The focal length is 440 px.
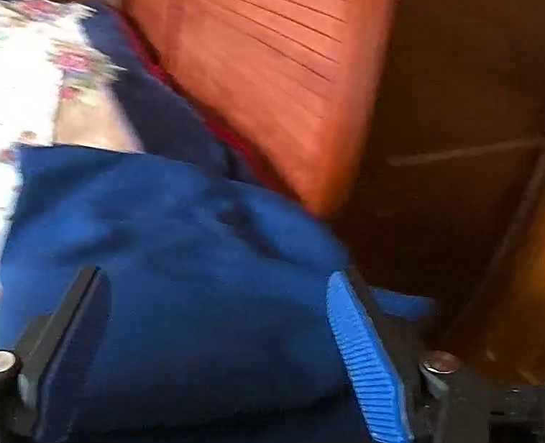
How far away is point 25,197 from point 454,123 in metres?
0.571

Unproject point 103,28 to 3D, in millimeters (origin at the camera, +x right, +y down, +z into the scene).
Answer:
(-483, -547, 1125)

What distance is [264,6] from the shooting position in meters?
0.601

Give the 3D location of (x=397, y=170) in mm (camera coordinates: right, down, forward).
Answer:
(179, -69, 614)

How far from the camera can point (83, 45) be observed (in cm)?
89.3

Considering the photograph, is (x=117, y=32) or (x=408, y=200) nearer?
(x=408, y=200)

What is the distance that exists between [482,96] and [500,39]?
0.092m

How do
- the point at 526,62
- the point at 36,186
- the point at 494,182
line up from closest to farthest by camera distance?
the point at 36,186, the point at 526,62, the point at 494,182

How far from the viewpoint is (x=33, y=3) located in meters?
1.256

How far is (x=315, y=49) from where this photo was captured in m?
0.521

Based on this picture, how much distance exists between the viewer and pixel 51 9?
124.5 cm

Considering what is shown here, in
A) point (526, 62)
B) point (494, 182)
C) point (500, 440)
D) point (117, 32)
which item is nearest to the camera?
point (500, 440)

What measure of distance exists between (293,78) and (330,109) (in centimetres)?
8.5

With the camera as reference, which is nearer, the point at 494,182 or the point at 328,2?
the point at 328,2

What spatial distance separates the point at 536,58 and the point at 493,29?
0.164 meters

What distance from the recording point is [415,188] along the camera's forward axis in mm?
659

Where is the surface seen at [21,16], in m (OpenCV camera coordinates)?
(-0.818, -0.653, 1.172)

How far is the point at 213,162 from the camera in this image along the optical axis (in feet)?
1.909

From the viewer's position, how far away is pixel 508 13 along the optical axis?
1.772ft

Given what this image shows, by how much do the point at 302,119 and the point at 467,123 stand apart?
0.271 meters

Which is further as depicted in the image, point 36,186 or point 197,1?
point 197,1

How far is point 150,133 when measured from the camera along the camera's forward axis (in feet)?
2.004

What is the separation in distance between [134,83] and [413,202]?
1.704ft
